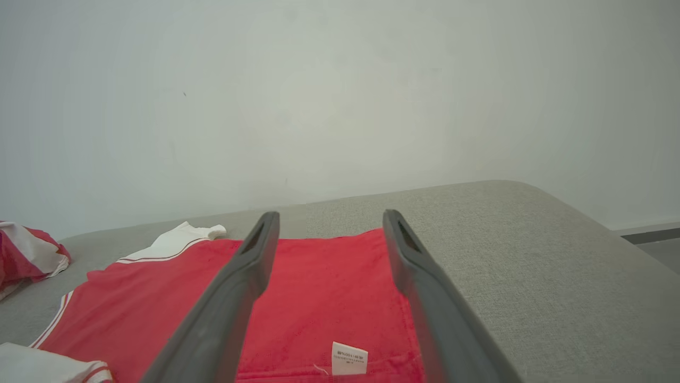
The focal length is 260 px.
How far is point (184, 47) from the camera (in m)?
0.57
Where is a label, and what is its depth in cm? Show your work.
Location: (350, 357)
Endpoints: (331, 358), (367, 358)
Apparent size = 367 - 331 = 36 px
Actual size ≈ 2.7 cm
Depth = focal length * actual size / apparent size = 260 * 2.7 / 36 = 19.5 cm
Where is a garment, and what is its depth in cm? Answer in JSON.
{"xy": [331, 301], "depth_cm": 26.7}
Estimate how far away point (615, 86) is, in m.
0.56
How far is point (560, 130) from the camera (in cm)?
60.2
